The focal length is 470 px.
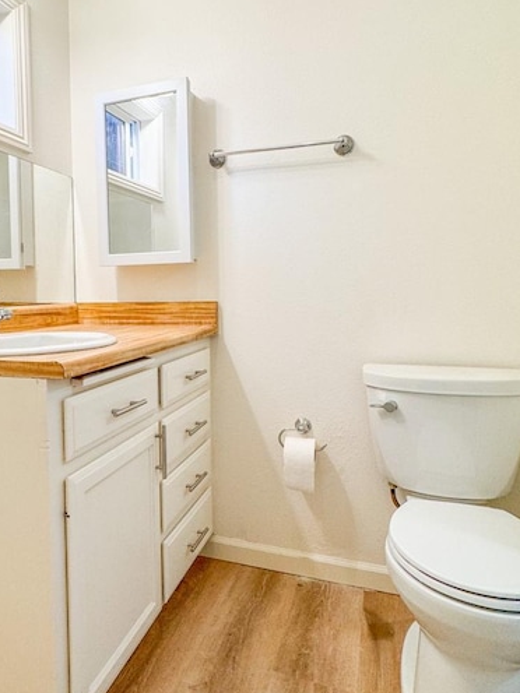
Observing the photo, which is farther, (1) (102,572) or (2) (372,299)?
(2) (372,299)

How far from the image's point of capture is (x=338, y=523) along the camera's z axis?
172cm

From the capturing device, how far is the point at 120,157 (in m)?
1.68

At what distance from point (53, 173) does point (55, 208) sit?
0.44 ft

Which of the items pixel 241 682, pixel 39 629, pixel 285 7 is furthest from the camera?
pixel 285 7

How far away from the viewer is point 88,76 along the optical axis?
1.73 meters

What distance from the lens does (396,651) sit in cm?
143

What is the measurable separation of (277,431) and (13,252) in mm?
1120

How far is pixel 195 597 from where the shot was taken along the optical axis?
1.60m

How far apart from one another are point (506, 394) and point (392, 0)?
4.04 ft

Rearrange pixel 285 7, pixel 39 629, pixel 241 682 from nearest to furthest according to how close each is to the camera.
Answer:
pixel 39 629 < pixel 241 682 < pixel 285 7

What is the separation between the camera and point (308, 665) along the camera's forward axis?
1.35 m

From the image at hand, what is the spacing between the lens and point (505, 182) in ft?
4.84

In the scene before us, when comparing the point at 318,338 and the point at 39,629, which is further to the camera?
the point at 318,338

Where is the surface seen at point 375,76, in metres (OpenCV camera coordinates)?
(0.36, -0.87, 1.51)

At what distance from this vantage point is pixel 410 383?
1382 mm

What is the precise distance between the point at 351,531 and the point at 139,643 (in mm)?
780

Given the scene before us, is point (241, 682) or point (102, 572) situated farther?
point (241, 682)

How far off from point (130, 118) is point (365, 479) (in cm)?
153

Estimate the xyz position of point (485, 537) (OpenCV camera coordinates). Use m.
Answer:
(0.49, 0.42, 1.17)

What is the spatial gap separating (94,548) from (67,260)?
119 centimetres

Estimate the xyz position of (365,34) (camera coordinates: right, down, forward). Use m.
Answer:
(0.33, -1.00, 1.50)

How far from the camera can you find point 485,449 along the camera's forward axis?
138 cm
